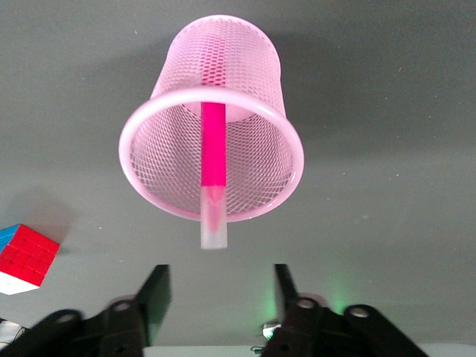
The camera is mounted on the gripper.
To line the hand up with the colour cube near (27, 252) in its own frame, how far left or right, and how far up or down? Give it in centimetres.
left: 25.3 cm / down: 4.2 cm
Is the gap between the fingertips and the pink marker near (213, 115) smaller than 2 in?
no
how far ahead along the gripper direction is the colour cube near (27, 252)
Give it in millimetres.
185 mm
